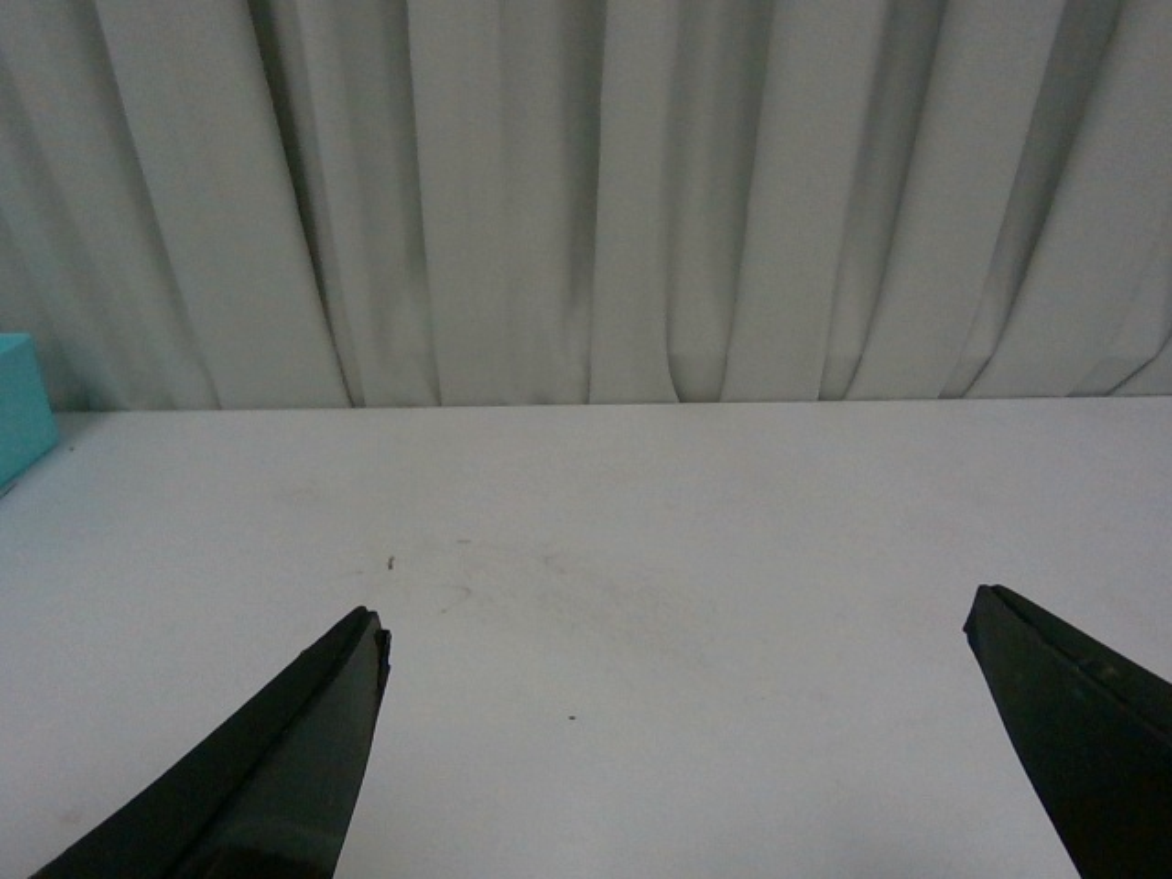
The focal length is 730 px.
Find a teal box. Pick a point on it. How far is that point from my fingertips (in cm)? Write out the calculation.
Where the fingertips would meet: at (643, 612), depth ≈ 10.0 cm
Teal box: at (26, 420), depth ≈ 59.4 cm
Forward = object depth - fingertip depth = 59.4 - 10.0 = 49.4 cm
Right of the fingertips ≈ -46.8 cm
Down from the fingertips ≈ -4.6 cm
Straight-line distance = √(forward² + right² + down²) = √(49.4² + (-46.8)² + (-4.6)²) = 68.2 cm
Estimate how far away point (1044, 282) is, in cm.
61.3
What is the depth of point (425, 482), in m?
0.603
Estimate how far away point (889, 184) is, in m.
0.585
